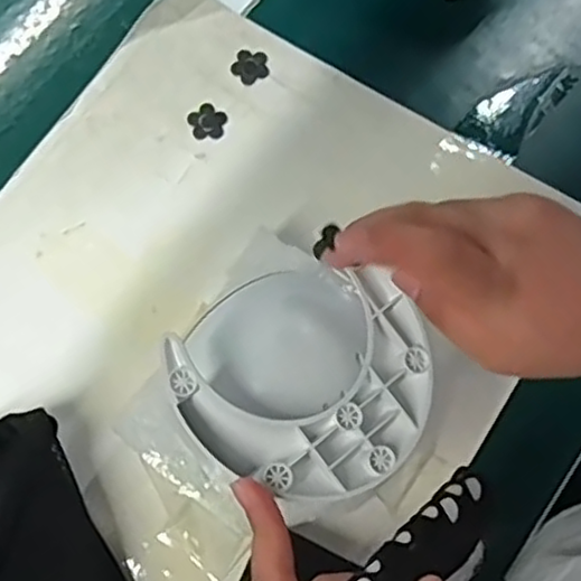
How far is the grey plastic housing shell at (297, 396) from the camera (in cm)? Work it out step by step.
Edge pixels: (167, 380), (432, 380)
Physical span: about 11.7 cm
Span in the image = 432 - 167 = 265 px
Focal length: about 750 px
Depth = focal length * physical span / span in the image = 750 * 11.7 / 265 = 33.1 cm
